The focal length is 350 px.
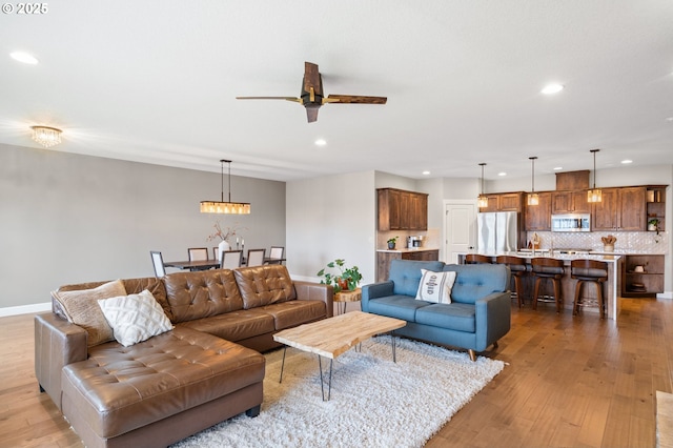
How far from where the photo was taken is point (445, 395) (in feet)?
9.37

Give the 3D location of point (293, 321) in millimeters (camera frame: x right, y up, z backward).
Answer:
(-484, -1105, -3959)

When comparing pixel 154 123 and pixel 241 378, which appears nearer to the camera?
pixel 241 378

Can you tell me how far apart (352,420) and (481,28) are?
2828mm

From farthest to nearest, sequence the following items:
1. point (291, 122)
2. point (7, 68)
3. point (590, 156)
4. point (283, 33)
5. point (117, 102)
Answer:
point (590, 156) > point (291, 122) > point (117, 102) > point (7, 68) > point (283, 33)

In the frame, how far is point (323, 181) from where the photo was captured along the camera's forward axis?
896cm

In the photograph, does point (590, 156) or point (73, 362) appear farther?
point (590, 156)

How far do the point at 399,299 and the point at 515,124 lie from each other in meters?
2.65

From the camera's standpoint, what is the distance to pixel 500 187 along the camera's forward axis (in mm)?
9266

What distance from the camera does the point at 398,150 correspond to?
234 inches

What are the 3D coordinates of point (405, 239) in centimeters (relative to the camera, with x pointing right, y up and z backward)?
(178, -39, -899)

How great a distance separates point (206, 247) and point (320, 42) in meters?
6.45

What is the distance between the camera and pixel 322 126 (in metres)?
4.51

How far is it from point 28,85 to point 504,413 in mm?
4978

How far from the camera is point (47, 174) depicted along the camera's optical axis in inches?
238

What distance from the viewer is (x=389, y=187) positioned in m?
8.20

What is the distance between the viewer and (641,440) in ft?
7.59

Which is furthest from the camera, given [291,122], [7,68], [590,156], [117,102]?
[590,156]

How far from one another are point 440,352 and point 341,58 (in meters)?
3.13

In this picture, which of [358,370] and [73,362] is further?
[358,370]

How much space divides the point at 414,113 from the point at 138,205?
5862 millimetres

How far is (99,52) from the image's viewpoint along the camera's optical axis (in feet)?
8.57

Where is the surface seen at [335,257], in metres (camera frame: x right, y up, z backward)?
(-0.01, -0.82, -8.68)
